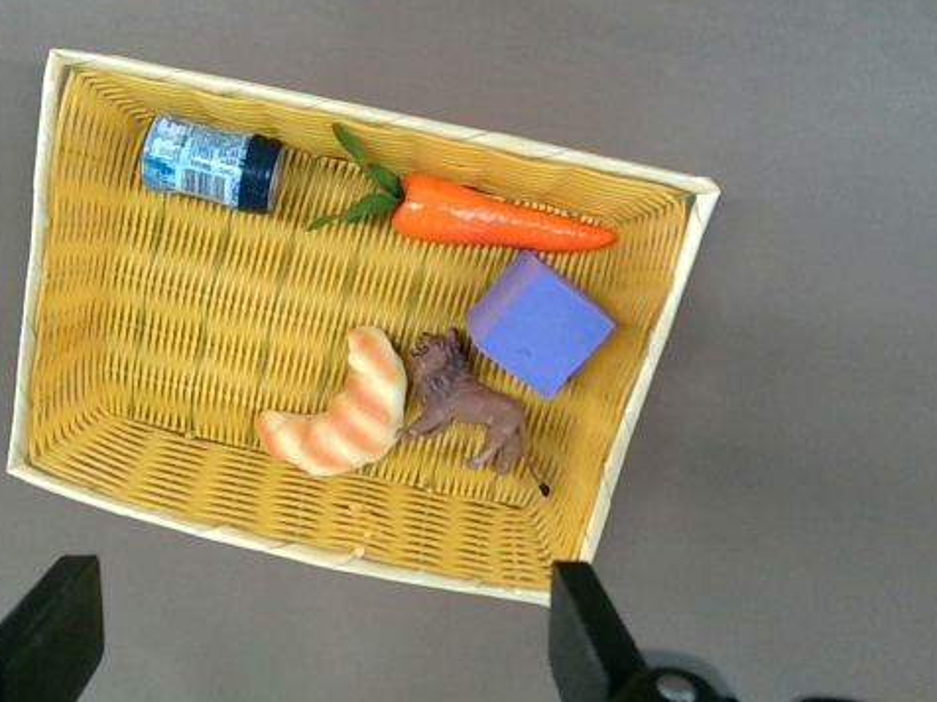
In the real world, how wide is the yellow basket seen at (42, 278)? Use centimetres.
38.2

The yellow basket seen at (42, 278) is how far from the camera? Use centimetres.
46.9

